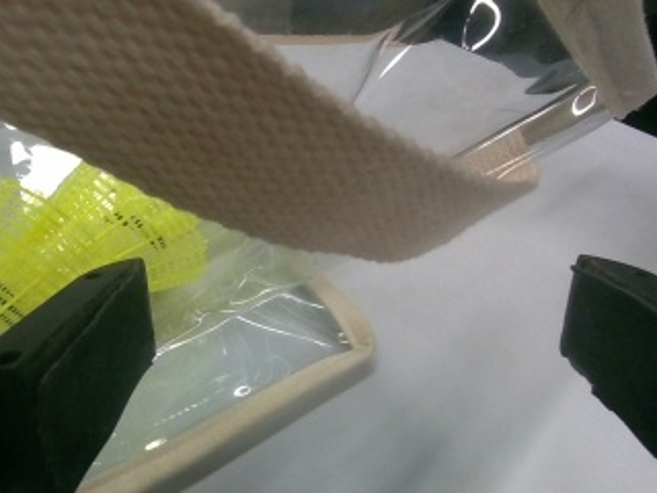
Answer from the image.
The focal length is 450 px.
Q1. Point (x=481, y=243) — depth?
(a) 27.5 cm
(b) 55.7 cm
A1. (a) 27.5 cm

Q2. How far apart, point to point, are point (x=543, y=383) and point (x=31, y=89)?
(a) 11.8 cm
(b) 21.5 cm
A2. (b) 21.5 cm

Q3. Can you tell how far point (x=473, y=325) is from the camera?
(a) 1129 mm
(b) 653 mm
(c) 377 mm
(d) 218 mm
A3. (d) 218 mm

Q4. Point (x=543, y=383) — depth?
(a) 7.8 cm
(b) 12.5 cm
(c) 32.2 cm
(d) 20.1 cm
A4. (d) 20.1 cm

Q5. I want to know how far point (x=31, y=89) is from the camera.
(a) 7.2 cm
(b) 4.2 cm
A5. (b) 4.2 cm

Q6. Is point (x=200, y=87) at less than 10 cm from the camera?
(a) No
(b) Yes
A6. (b) Yes

